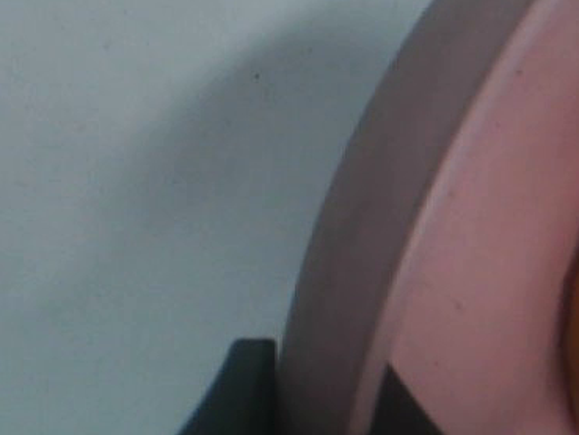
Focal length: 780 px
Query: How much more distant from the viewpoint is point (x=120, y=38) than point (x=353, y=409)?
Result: 17 centimeters
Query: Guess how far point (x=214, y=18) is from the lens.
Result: 28 centimeters
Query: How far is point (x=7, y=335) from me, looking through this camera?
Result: 26 centimeters
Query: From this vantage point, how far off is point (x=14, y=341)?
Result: 26 centimeters
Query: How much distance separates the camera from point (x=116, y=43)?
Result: 26 centimeters
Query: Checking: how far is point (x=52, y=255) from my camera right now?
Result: 26 centimeters
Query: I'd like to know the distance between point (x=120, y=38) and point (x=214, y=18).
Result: 4 centimeters
